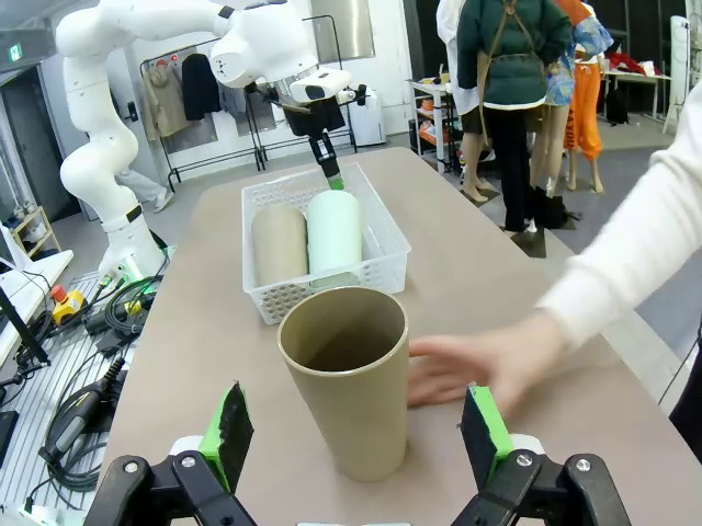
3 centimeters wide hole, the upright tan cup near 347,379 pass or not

No

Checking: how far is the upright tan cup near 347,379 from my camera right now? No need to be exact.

Roughly 22 centimeters.

